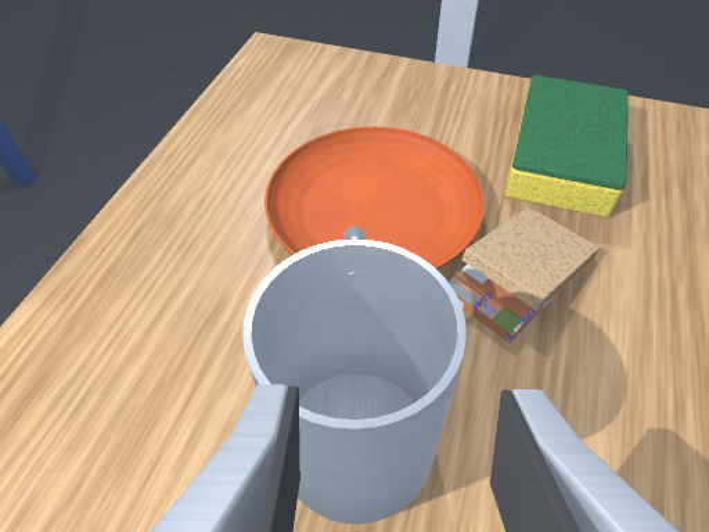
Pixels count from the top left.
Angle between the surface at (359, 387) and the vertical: 90 degrees
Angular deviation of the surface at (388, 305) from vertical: 0 degrees
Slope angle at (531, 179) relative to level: 88 degrees
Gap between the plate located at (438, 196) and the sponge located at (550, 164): 2.1cm
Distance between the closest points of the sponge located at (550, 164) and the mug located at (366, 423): 14.7cm
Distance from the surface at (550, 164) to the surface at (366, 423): 25.9cm
